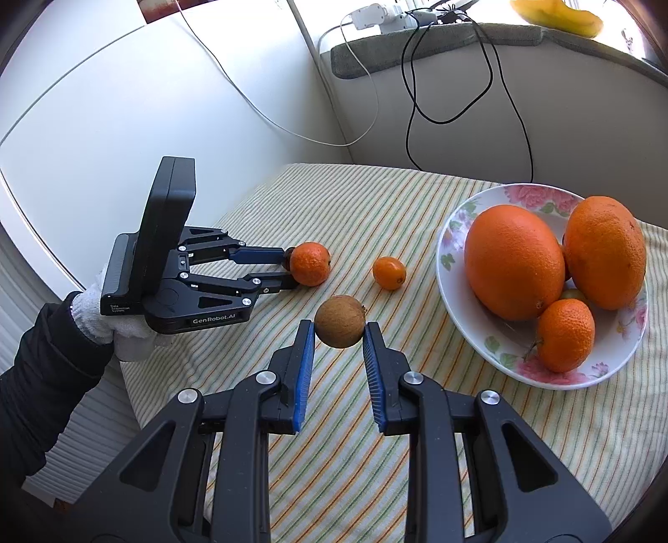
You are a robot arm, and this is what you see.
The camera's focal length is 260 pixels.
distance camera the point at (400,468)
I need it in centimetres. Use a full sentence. Looking through the camera, the point at (400,468) is about 10.6 cm away.
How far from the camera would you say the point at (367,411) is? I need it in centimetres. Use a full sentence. The photo places the point at (367,411) at a depth of 13.9 cm.
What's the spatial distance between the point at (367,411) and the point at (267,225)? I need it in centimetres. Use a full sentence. The point at (367,411) and the point at (267,225) sit about 26.3 cm from each other.
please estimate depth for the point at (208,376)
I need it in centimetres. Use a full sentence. In this image, the depth of the point at (208,376) is roughly 19.5 cm.
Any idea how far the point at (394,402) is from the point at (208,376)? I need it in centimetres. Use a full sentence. Taking depth into account, the point at (394,402) and the point at (208,376) are 19.1 cm apart.
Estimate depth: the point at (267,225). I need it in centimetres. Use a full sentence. The photo places the point at (267,225) at a depth of 33.2 cm.
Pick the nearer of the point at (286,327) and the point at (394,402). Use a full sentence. Out of the point at (286,327) and the point at (394,402), closest to the camera is the point at (394,402).
